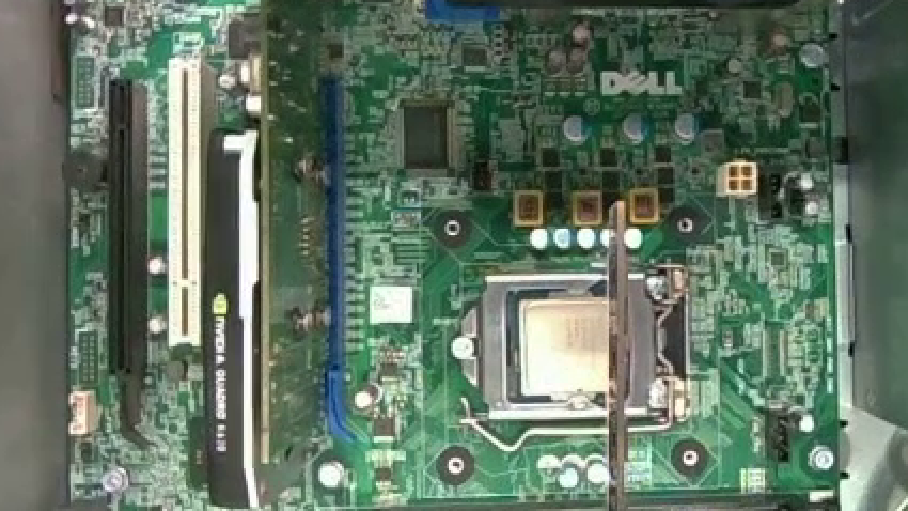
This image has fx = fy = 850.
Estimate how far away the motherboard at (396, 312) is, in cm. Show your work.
True size ≈ 24.3 cm
Endpoints: (71, 301), (831, 328)
Apparent size = sqrt((831 - 71)^2 + (328 - 301)^2) = 760 px
Distance from the camera = focal length * true size / apparent size = 850 * 24.3 / 760 = 27.2 cm
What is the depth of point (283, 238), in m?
0.210
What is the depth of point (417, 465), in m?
0.269
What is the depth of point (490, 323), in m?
0.267
